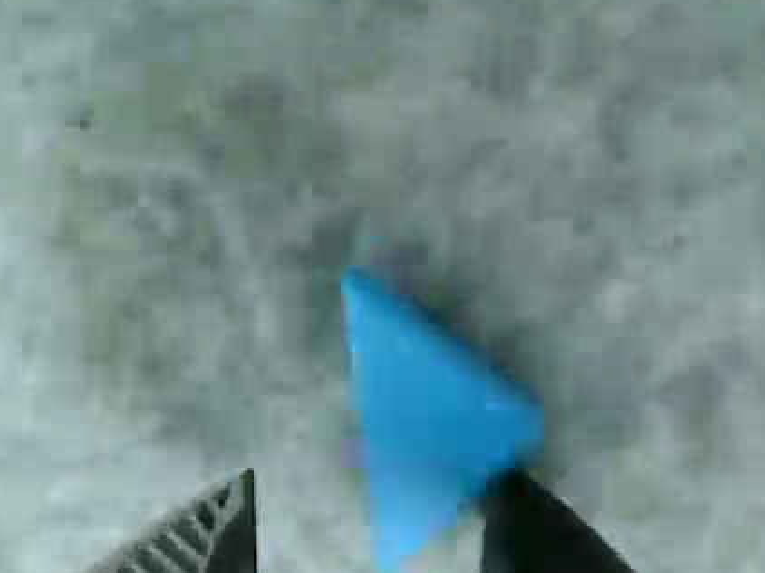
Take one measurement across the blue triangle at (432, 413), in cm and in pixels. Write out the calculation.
Actual span ≈ 2.3 cm
Endpoints: (359, 423), (537, 399)
Span in the image = √((537 - 359)² + (423 - 399)²) = 180 px
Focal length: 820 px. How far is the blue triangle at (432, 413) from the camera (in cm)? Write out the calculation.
Distance = focal length · actual span / span in the image = 820 · 2.3 / 180 = 10.5 cm
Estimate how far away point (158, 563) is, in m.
0.095
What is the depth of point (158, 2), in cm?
9.9
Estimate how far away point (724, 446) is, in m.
0.103
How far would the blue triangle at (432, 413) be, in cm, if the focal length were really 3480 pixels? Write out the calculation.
Distance = focal length · actual span / span in the image = 3480 · 2.3 / 180 = 44.5 cm
